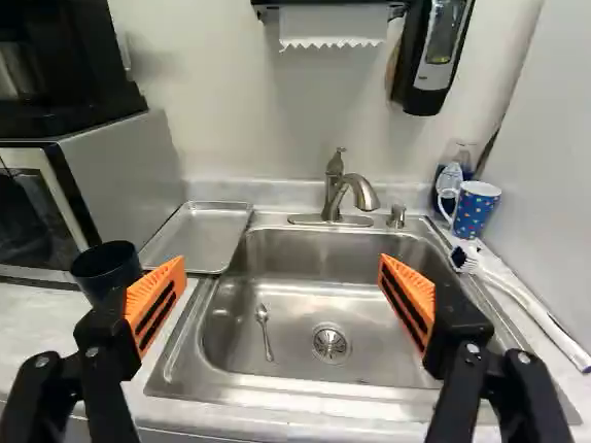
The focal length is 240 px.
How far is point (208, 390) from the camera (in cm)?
34.5
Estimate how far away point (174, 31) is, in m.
0.59
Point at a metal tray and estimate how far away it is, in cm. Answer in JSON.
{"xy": [199, 235], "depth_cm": 65.7}
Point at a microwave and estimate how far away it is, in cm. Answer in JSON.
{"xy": [34, 205], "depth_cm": 39.2}
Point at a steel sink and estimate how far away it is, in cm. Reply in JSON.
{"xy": [291, 304], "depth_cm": 69.1}
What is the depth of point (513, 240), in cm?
52.5
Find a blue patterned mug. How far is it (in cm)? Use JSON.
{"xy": [475, 208], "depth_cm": 56.9}
